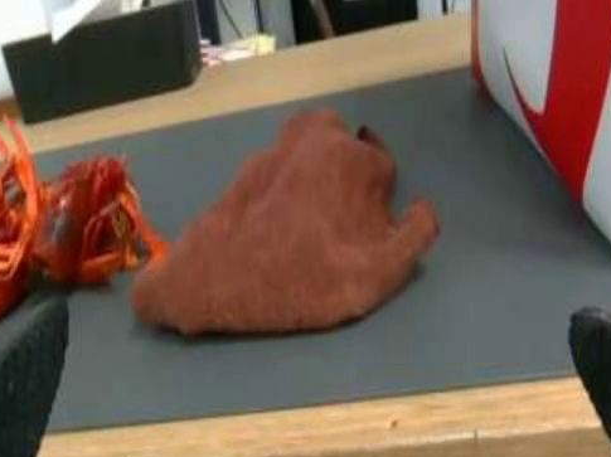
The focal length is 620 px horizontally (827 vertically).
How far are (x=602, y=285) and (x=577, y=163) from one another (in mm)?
61

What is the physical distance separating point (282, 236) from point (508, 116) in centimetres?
24.0

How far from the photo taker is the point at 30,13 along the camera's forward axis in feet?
2.692

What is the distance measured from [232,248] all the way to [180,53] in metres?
0.501

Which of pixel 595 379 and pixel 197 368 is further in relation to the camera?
pixel 197 368

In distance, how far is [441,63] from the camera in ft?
2.042

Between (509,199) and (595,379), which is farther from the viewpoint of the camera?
(509,199)

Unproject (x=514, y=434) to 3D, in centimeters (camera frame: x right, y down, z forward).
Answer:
(7.4, 5.5, 21.9)

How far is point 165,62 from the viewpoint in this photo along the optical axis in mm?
764

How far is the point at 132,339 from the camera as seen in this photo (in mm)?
305

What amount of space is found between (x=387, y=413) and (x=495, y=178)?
0.188 m

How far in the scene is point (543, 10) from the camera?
0.345m

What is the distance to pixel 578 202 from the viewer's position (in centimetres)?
33.3

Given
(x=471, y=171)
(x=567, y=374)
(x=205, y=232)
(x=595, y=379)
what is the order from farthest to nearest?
(x=471, y=171) → (x=205, y=232) → (x=567, y=374) → (x=595, y=379)

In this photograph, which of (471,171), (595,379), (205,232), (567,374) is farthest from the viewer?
(471,171)

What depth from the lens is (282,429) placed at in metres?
0.239

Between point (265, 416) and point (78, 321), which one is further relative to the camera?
point (78, 321)

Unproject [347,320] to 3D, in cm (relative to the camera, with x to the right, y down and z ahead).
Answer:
(1.9, 3.3, 28.6)

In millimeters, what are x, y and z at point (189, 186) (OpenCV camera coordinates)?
(-89, -23, 469)

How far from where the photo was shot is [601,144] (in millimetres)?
297

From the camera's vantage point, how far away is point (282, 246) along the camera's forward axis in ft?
0.979

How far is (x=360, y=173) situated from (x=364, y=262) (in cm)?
6.8

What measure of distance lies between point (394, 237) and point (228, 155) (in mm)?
247
